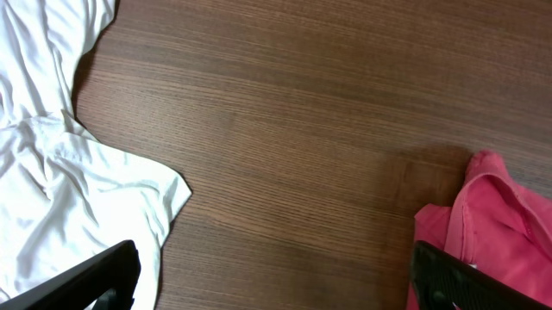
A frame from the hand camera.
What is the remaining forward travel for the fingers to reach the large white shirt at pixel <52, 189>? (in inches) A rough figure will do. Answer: 4in
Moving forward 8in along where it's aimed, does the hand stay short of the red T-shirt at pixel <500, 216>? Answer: No
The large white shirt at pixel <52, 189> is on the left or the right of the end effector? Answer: Left
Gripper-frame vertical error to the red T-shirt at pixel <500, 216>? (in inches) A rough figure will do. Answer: Down: 3in
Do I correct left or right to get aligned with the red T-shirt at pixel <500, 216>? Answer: Right
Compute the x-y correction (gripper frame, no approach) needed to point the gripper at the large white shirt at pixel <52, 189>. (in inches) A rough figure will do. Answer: Left: 7in / down: 2in
